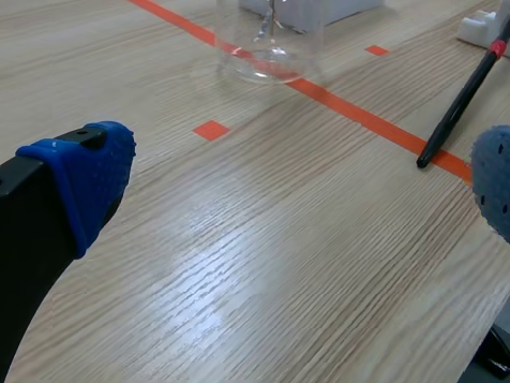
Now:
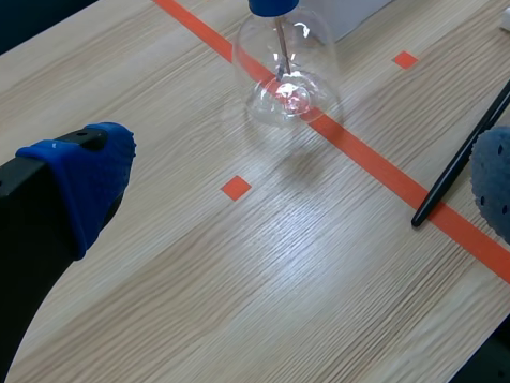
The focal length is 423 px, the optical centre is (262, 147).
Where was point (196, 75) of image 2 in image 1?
[159, 43]
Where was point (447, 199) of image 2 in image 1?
[447, 147]
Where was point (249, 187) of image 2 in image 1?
[227, 130]
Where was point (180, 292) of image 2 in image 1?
[141, 224]
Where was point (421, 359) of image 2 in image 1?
[463, 288]
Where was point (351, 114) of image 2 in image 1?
[334, 81]
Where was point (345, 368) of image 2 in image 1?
[374, 301]
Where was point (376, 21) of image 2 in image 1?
[344, 24]
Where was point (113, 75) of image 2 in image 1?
[58, 35]
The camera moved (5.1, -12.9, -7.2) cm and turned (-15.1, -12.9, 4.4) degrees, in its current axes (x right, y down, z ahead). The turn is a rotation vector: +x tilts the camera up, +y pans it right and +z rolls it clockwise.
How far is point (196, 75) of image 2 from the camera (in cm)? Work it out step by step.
Match in image 1: (159, 43)
Lens distortion: small
Without the rotation = (159, 43) rotated by (15.1, 12.9, -4.4) degrees = (239, -76)
Shift in y = -76 - 75 = -151 px
Pixels from centre = -76 - 147 = -223 px
Depth = (focal length × move down - pixels from centre × move ahead) / shift = (423 × (-12.9) - (-223) × (-7.2)) / (-151) = (-5456.7 - 1605.6) / (-151) = -7062.3 / (-151) = 46.8 cm
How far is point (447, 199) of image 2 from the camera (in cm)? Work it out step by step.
Match in image 1: (447, 147)
Lens distortion: small
Without the rotation = (447, 147) rotated by (15.1, 12.9, -4.4) degrees = (582, 3)
Shift in y = 3 - 199 = -196 px
Pixels from centre = 3 - 147 = -144 px
Depth = (focal length × move down - pixels from centre × move ahead) / shift = (423 × (-12.9) - (-144) × (-7.2)) / (-196) = (-5456.7 - 1036.8) / (-196) = -6493.5 / (-196) = 33.1 cm
